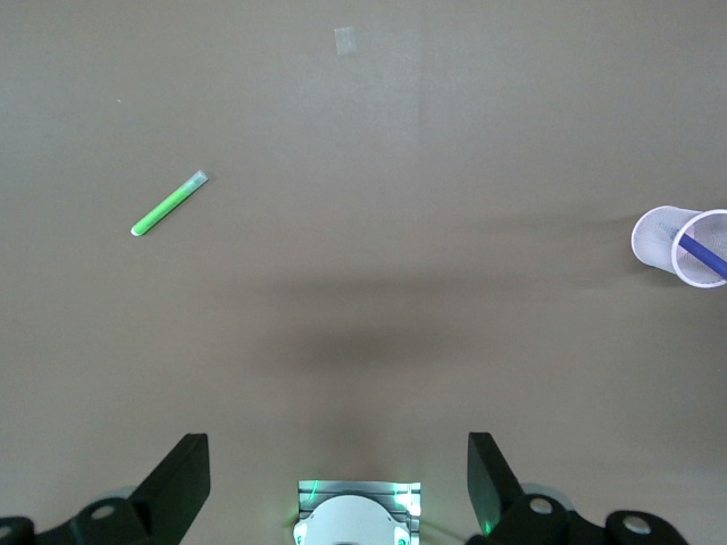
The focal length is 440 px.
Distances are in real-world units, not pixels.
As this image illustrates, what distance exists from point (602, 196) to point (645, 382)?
280 mm

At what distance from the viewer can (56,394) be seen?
68.9 centimetres

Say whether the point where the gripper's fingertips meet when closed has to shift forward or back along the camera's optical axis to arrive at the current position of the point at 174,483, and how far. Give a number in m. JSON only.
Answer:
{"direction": "back", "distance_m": 0.041}

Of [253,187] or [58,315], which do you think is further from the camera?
[58,315]

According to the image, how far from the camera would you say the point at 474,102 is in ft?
1.818

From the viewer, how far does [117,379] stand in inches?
26.67

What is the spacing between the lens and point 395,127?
0.567 m

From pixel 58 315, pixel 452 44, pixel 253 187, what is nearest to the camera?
pixel 452 44

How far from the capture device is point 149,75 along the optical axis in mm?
567

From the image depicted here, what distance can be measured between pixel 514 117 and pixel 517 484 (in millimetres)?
529

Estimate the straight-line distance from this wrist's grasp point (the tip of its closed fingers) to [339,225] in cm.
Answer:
45.8

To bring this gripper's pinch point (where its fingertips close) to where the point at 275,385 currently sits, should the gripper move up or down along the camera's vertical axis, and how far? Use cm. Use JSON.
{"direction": "down", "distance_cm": 10.1}

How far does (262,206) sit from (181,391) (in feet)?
1.045

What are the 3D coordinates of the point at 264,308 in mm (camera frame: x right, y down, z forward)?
(-149, 44, 636)

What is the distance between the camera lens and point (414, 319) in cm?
62.8

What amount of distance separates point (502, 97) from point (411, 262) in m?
0.241

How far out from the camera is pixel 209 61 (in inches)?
22.01

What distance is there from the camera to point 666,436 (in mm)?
651

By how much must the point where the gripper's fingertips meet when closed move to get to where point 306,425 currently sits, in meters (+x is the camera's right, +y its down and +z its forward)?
(-0.084, 0.166, 0.515)

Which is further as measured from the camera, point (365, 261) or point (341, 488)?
point (341, 488)

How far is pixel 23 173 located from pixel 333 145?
435 mm

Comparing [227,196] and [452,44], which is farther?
[227,196]

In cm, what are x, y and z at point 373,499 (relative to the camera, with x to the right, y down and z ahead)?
(1.0, 35.8, 70.7)

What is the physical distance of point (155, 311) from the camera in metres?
0.647

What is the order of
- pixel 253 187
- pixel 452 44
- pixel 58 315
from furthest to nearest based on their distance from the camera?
1. pixel 58 315
2. pixel 253 187
3. pixel 452 44

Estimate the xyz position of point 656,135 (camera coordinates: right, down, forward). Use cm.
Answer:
(36.5, -17.9, 55.1)

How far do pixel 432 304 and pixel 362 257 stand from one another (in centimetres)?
11.9
